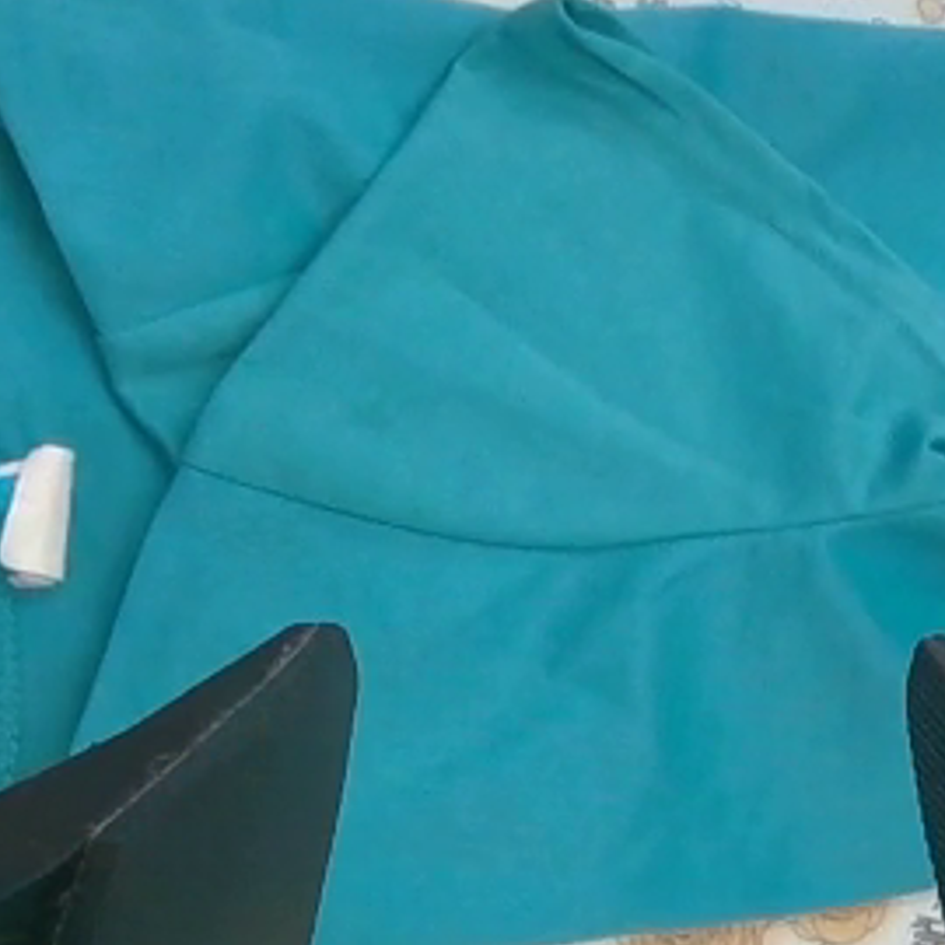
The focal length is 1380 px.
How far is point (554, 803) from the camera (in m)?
0.297
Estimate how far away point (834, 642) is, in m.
0.324
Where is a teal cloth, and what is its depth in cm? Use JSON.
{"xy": [652, 365], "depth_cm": 31.2}
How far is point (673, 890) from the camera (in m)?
0.308
